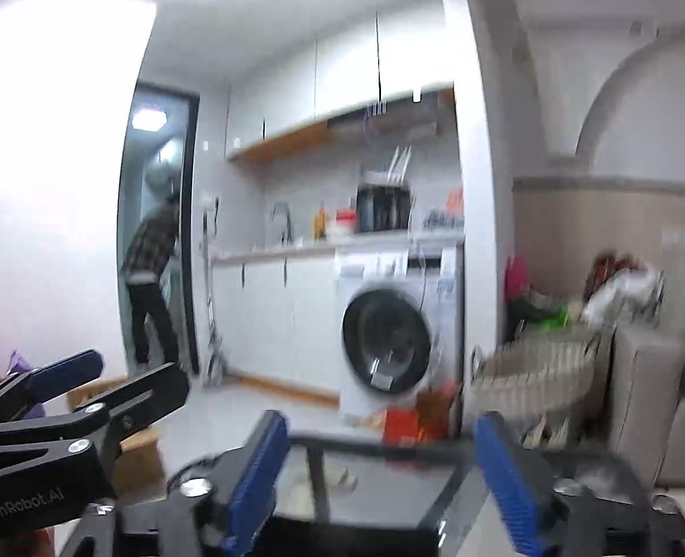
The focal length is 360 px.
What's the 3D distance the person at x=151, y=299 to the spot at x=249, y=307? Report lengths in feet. 2.9
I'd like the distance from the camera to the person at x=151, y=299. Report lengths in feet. 8.0
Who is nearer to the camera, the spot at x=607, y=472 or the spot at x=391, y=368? spot at x=607, y=472
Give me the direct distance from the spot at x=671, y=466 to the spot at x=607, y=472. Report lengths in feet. 2.5
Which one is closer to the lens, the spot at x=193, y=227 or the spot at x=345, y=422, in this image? spot at x=345, y=422
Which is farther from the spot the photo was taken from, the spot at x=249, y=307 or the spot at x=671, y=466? spot at x=249, y=307
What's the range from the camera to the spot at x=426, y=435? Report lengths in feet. 3.8
